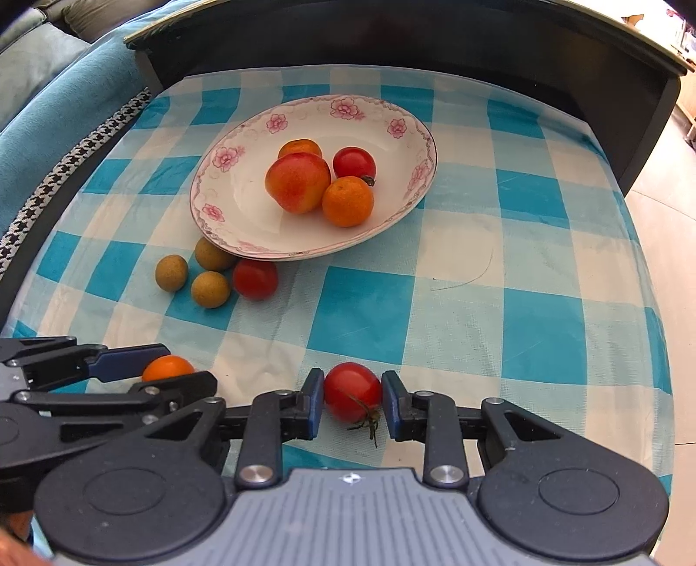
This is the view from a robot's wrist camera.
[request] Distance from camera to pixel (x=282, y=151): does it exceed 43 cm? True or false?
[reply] False.
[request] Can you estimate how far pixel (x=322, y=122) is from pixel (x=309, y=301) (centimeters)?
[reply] 17.4 cm.
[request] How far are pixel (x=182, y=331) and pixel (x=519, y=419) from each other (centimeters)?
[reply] 20.5 cm.
